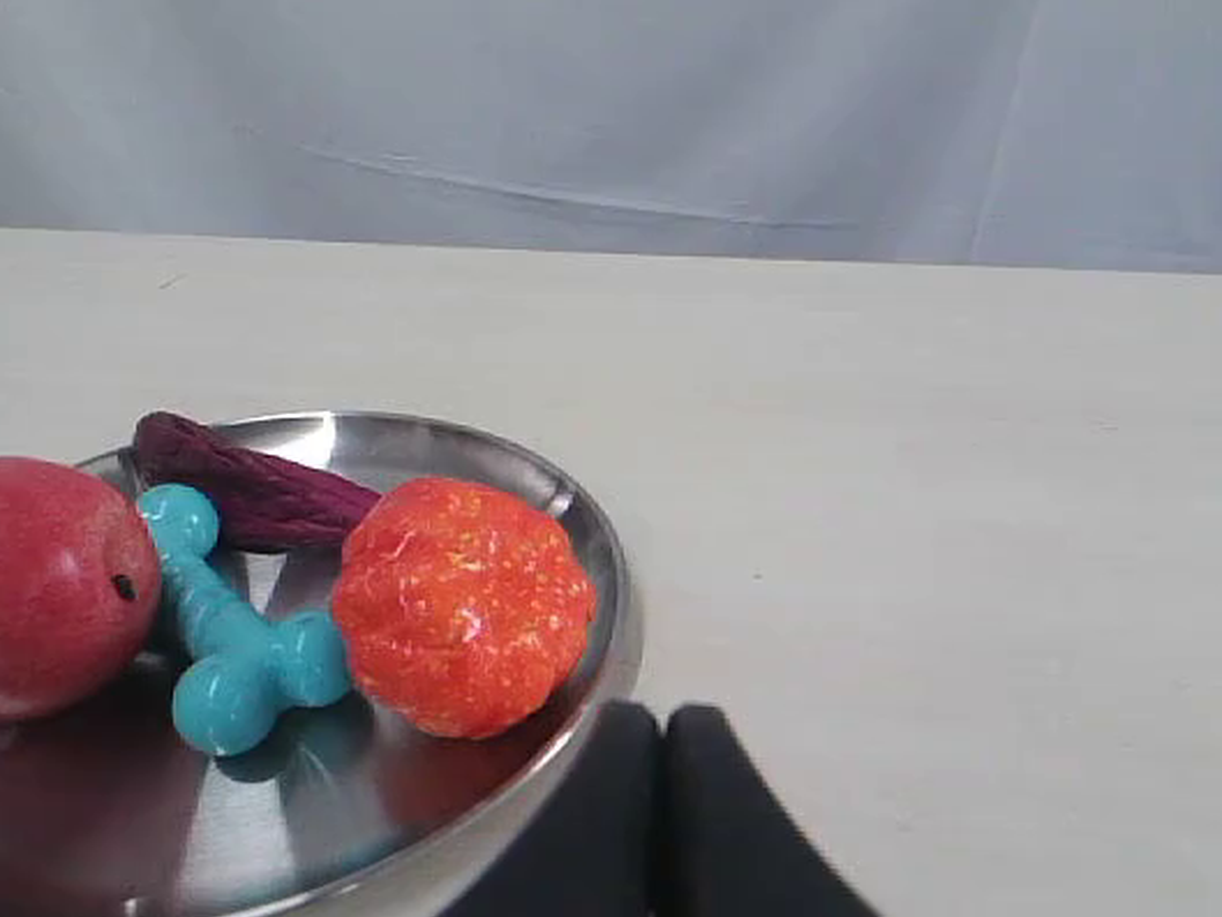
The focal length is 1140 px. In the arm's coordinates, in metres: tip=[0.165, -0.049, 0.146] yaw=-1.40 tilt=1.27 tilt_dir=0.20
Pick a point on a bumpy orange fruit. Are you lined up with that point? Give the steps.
Bumpy orange fruit: at (465, 604)
Going straight down, the gripper lands: below the picture
Gap right in the picture ≈ -0.058 m
Gap up in the picture ≈ 0.172 m
Picture right, in the arm's axes = (cos(yaw), sin(yaw)) = (cos(-1.40), sin(-1.40)) = (0.170, -0.985)
Picture up, in the arm's axes = (-sin(yaw), cos(yaw)) = (0.985, 0.170)
Move = gap right × picture right + gap up × picture up = -0.058 × (0.170, -0.985) + 0.172 × (0.985, 0.170) = (0.160, 0.086) m
Goal = tip + move = (0.165, -0.049) + (0.160, 0.086) = (0.325, 0.037) m
Distance to move = √(0.160² + 0.086²) = 0.182 m
Lined up (within 0.02 m)? 0.182 ≥ 0.02, so no
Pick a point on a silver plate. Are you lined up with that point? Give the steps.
Silver plate: at (504, 467)
Going straight down, the gripper lands: below the picture
Gap right in the picture ≈ -0.065 m
Gap up in the picture ≈ 0.308 m
Picture right, in the arm's axes = (cos(yaw), sin(yaw)) = (cos(-1.40), sin(-1.40)) = (0.170, -0.985)
Picture up, in the arm's axes = (-sin(yaw), cos(yaw)) = (0.985, 0.170)
Move = gap right × picture right + gap up × picture up = -0.065 × (0.170, -0.985) + 0.308 × (0.985, 0.170) = (0.292, 0.116) m
Goal = tip + move = (0.165, -0.049) + (0.292, 0.116) = (0.457, 0.067) m
Distance to move = √(0.292² + 0.116²) = 0.314 m
Lined up (within 0.02 m)? 0.314 ≥ 0.02, so no
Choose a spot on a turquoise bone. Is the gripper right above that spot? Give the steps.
Turquoise bone: at (229, 638)
Going straight down, the gripper lands: below the picture
Gap right in the picture ≈ -0.138 m
Gap up in the picture ≈ 0.187 m
Picture right, in the arm's axes = (cos(yaw), sin(yaw)) = (cos(-1.40), sin(-1.40)) = (0.170, -0.985)
Picture up, in the arm's axes = (-sin(yaw), cos(yaw)) = (0.985, 0.170)
Move = gap right × picture right + gap up × picture up = -0.138 × (0.170, -0.985) + 0.187 × (0.985, 0.170) = (0.161, 0.168) m
Goal = tip + move = (0.165, -0.049) + (0.161, 0.168) = (0.326, 0.119) m
Distance to move = √(0.161² + 0.168²) = 0.233 m
Lined up (within 0.02 m)? 0.233 ≥ 0.02, so no
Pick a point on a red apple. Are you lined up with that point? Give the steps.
Red apple: at (15, 587)
Going straight down, the gripper lands: below the picture
Gap right in the picture ≈ -0.180 m
Gap up in the picture ≈ 0.165 m
Picture right, in the arm's axes = (cos(yaw), sin(yaw)) = (cos(-1.40), sin(-1.40)) = (0.170, -0.985)
Picture up, in the arm's axes = (-sin(yaw), cos(yaw)) = (0.985, 0.170)
Move = gap right × picture right + gap up × picture up = -0.180 × (0.170, -0.985) + 0.165 × (0.985, 0.170) = (0.132, 0.205) m
Goal = tip + move = (0.165, -0.049) + (0.132, 0.205) = (0.297, 0.156) m
Distance to move = √(0.132² + 0.205²) = 0.244 m
Lined up (within 0.02 m)? 0.244 ≥ 0.02, so no
